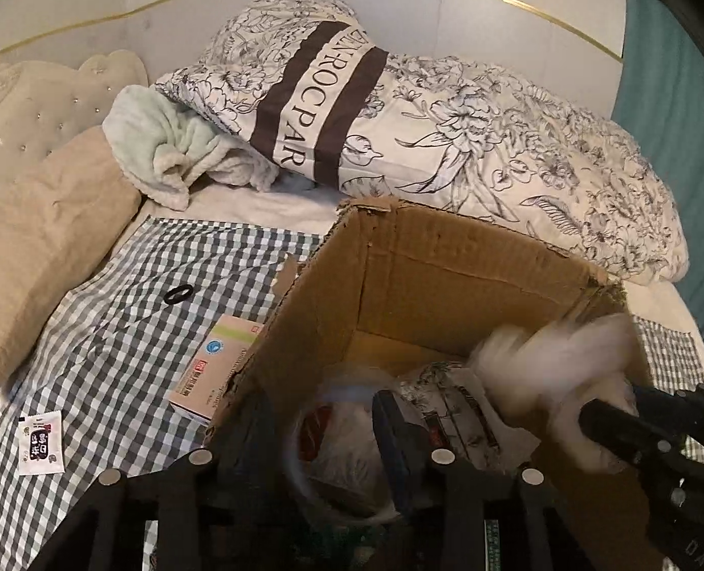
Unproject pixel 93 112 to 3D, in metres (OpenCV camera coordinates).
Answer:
(-0.957, -0.725, 0.760)

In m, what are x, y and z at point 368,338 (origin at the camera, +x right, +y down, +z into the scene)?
(0.016, 0.051, 0.304)

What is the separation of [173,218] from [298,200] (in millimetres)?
209

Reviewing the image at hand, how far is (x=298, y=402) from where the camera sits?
17.8 centimetres

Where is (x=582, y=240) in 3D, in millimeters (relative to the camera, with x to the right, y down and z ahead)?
(381, -86, 411)

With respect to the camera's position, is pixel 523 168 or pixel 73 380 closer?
pixel 73 380

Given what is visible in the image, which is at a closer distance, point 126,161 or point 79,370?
point 79,370

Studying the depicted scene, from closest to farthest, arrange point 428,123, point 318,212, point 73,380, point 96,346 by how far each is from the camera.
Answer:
1. point 73,380
2. point 96,346
3. point 428,123
4. point 318,212

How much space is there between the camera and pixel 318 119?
37.1 centimetres

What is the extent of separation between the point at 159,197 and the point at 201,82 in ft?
0.690

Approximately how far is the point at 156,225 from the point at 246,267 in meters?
0.199

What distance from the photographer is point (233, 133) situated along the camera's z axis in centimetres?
40.1

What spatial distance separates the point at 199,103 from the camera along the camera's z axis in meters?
0.393

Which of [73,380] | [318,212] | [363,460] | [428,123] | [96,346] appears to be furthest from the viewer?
[318,212]

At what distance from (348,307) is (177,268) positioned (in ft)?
0.786

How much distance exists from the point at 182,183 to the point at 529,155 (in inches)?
21.88

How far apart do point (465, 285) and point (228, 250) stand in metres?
0.286

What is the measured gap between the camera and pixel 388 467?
82 mm

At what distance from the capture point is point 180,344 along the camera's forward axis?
0.276m

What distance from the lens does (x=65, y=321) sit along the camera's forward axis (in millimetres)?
250

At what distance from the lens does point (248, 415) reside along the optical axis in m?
0.091

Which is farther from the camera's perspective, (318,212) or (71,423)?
(318,212)

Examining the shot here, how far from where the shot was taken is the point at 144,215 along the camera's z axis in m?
0.443
